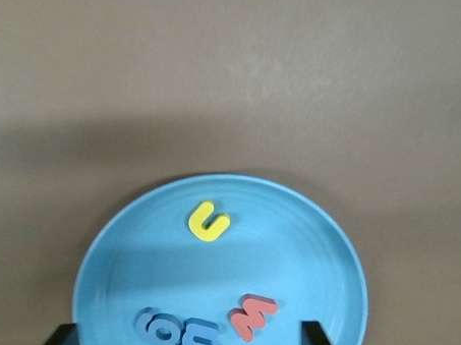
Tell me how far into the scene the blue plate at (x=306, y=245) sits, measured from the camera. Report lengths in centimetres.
26.7 centimetres from the camera.

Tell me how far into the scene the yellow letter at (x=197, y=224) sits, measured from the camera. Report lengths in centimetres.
26.0 centimetres from the camera.

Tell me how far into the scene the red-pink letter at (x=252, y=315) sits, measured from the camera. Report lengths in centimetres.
27.6 centimetres from the camera.

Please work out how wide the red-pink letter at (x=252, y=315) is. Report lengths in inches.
roughly 1.3 inches

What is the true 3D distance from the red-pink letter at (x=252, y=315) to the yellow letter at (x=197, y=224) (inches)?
I'd say 3.1 inches.

